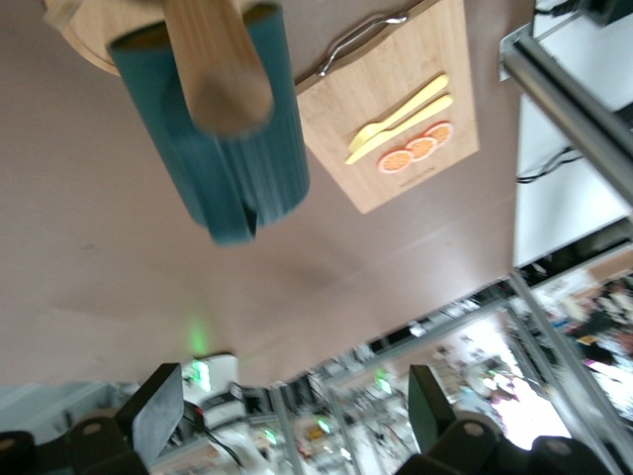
### From the camera, how far is the spot at 472,248 (metres)? Leave out the unit.
1.170

### From the camera, how far is the spot at 404,256 (metres)? Leave out the unit.
1.027

### From the camera, how far is the spot at 12,319 (metres)? Leave out the unit.
0.657

### From the camera, how far is the spot at 197,327 (metres)? Leave out the unit.
0.951

### From the camera, how far is the spot at 525,131 (metres)? Leave out the unit.
0.723

### From the camera, how far is the spot at 580,458 (metres)? Leave out the unit.
0.092

